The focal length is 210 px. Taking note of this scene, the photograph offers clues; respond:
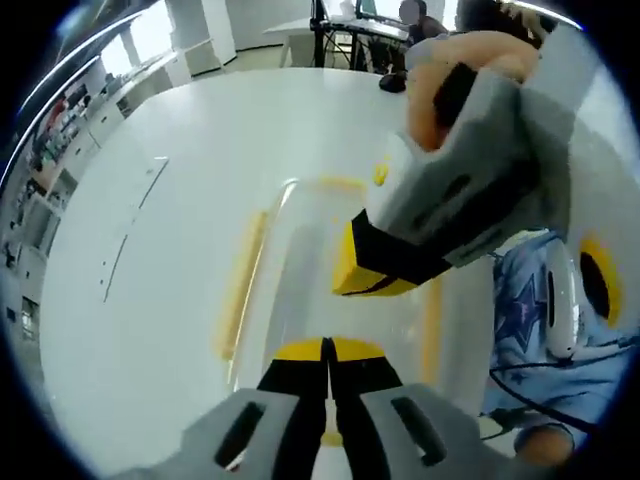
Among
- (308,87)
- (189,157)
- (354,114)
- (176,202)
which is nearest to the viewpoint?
(176,202)

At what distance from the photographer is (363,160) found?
29.2 cm

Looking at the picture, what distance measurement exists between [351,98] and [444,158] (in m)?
0.437

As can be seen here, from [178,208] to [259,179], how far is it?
0.443 ft

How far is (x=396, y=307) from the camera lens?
0.668ft

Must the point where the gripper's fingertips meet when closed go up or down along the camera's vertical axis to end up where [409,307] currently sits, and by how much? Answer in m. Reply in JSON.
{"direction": "down", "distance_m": 0.022}

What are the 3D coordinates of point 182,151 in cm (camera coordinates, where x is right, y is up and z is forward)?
(-28.1, 17.1, 31.8)

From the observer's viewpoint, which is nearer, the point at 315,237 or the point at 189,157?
the point at 315,237

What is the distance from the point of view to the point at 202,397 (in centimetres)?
15.3

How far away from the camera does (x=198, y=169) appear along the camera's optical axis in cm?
29.2

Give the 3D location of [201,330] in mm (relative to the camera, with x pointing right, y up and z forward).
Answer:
(-138, -102, 189)

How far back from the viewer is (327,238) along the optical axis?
0.780 feet

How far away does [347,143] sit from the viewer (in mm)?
309

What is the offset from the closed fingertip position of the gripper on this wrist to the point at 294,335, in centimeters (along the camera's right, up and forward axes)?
(-2.8, -4.5, 6.8)

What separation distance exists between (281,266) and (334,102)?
1.152ft

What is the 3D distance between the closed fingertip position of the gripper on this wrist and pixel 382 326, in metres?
0.101

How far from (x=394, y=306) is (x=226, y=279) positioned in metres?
0.185

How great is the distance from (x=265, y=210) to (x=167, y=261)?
15.4cm

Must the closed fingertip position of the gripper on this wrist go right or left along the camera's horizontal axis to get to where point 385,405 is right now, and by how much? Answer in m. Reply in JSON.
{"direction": "right", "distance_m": 0.020}

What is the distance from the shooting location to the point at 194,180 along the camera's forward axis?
281 millimetres

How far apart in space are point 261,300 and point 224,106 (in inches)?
17.80

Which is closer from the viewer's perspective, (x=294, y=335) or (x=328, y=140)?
(x=294, y=335)

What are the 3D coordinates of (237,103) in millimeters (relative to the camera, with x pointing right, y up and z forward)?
(-206, 315, 387)

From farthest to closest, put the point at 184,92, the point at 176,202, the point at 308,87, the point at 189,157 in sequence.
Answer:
the point at 184,92
the point at 308,87
the point at 189,157
the point at 176,202

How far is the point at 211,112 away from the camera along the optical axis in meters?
0.378

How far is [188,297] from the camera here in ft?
0.670
